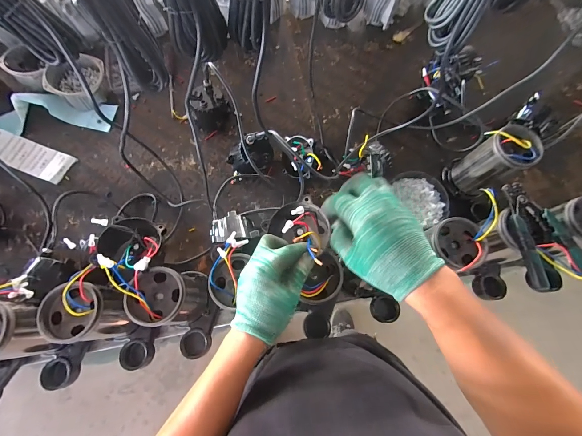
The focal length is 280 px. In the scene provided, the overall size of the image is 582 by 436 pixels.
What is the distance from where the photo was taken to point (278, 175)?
2.342 ft

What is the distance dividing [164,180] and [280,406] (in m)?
0.559

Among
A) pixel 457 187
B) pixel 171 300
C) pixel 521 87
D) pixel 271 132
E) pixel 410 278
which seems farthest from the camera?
pixel 521 87

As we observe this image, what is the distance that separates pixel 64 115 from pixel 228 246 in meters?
0.626

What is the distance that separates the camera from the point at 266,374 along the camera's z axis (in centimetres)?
38.2

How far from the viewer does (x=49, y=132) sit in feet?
2.334

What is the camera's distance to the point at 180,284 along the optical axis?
0.443 m

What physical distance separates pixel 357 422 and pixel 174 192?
1.987ft

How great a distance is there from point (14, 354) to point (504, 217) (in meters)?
0.905

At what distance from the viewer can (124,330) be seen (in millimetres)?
563

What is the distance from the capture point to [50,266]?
0.515m

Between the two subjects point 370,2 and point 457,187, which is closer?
point 457,187

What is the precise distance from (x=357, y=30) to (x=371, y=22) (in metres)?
0.047

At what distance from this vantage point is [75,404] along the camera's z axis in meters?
1.212

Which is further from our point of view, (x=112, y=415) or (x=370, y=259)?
(x=112, y=415)

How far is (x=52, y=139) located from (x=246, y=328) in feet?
2.472

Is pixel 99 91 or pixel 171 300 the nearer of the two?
pixel 171 300

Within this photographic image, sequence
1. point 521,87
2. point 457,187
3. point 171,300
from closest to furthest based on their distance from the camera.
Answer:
point 171,300, point 457,187, point 521,87

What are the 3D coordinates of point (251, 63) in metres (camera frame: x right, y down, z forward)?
(-0.114, -0.443, 0.796)

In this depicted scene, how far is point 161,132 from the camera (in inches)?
28.90

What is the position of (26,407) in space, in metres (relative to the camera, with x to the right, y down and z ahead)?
(-1.129, 0.811, 1.185)

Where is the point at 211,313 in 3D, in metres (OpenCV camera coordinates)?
(-0.165, 0.199, 0.574)

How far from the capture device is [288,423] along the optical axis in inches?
10.80
